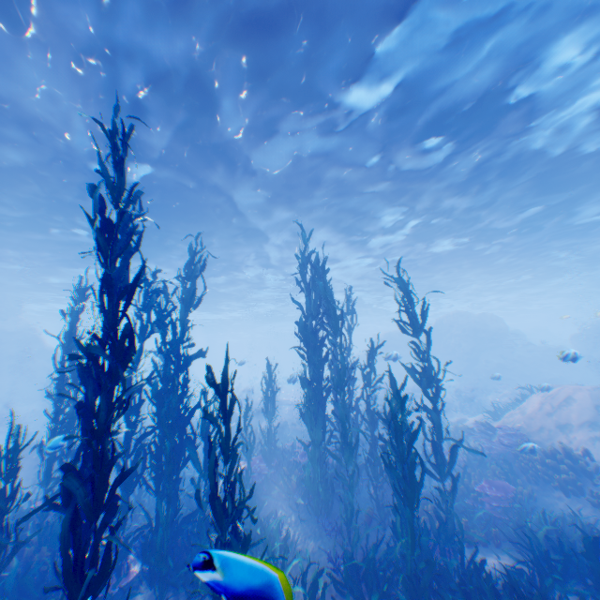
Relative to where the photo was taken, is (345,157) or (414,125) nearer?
(414,125)

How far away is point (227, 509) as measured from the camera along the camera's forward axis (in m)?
4.22

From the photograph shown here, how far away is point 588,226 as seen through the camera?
19.2 meters

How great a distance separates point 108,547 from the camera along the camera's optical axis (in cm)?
367

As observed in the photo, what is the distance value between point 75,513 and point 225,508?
6.11 feet

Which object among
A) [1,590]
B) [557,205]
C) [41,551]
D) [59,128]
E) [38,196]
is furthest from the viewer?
[557,205]

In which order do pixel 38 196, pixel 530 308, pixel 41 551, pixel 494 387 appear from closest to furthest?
pixel 41 551 < pixel 38 196 < pixel 494 387 < pixel 530 308

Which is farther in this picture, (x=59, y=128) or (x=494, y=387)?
(x=494, y=387)

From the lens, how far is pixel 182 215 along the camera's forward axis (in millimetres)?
15453

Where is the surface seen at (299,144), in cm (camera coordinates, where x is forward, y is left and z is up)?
(1100, 2, 569)

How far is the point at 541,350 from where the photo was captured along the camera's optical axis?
28203 millimetres

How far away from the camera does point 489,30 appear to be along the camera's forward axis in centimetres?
749

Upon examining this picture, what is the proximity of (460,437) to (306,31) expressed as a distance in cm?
1738

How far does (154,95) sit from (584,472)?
17.2 metres

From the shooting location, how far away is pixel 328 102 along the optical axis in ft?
30.5

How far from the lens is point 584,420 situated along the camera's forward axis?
35.0ft

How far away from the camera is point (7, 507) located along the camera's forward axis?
4.78 meters

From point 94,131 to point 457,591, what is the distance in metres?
14.9

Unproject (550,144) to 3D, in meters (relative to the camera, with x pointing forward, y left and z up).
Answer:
(11.64, -9.73, 6.02)

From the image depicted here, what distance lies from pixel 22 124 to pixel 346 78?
10.2m

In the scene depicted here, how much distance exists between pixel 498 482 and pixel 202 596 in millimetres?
8825

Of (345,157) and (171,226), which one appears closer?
(345,157)

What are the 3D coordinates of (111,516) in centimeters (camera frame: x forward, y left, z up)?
(366, 230, -264)
